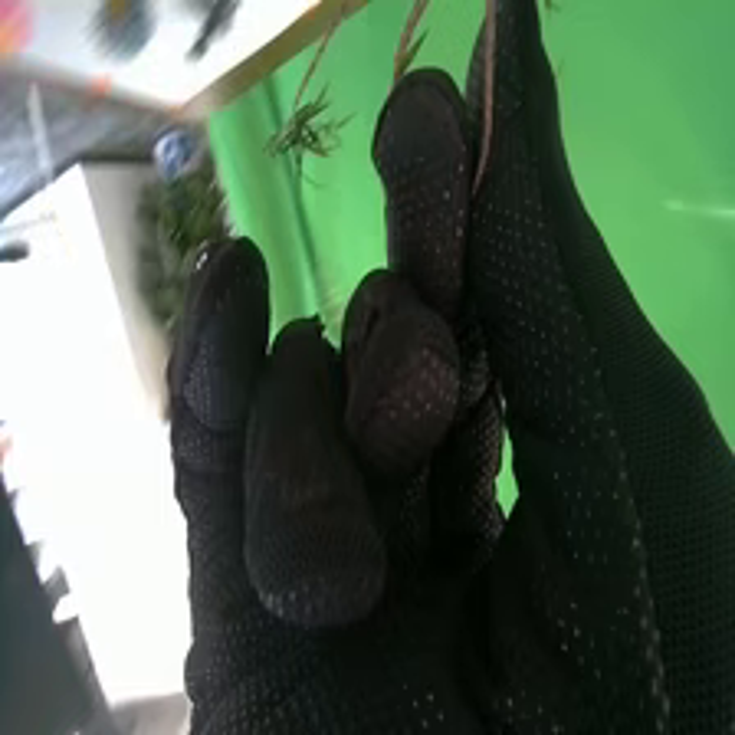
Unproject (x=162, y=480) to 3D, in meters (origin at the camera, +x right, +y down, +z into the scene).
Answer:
(-1.558, 0.485, 2.752)

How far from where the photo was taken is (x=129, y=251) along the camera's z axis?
271.1 cm

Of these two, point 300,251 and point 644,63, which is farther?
point 300,251

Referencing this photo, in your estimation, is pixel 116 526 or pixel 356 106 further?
pixel 116 526

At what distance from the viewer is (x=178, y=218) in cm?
277.4

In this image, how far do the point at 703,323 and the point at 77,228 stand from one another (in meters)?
3.327

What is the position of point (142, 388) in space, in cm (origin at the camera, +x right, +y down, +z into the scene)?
(-165.0, 9.6, 266.1)

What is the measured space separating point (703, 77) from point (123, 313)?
3.130 m

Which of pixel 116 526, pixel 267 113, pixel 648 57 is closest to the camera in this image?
pixel 648 57

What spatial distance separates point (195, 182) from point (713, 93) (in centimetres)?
297.4

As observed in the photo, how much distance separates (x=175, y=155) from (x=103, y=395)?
1.118m

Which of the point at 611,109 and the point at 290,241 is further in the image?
the point at 290,241

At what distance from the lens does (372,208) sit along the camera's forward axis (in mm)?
1293

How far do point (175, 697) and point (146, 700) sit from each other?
0.250 meters

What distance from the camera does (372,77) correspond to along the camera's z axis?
1.228 meters

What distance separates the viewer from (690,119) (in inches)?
36.99

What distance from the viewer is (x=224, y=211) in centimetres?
294.0

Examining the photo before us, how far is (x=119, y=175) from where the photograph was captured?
107.19 inches

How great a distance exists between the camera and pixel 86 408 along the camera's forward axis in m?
2.658

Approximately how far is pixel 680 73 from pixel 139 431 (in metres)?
3.121

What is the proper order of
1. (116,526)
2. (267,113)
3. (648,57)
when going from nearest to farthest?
(648,57), (267,113), (116,526)

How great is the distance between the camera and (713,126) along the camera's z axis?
3.066 ft

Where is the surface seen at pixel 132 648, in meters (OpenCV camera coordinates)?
(-1.924, 1.286, 2.968)
